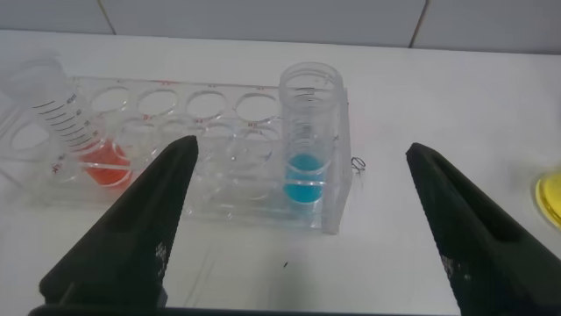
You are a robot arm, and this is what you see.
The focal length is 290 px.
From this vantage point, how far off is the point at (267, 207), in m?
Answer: roughly 0.230 metres
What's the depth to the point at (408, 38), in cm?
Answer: roughly 35.3 centimetres
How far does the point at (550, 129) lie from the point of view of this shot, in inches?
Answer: roughly 10.9 inches
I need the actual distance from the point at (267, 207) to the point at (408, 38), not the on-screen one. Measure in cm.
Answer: roughly 28.4 centimetres
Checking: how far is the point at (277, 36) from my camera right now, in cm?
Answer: roughly 37.1 centimetres
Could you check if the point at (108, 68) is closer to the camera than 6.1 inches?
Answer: no
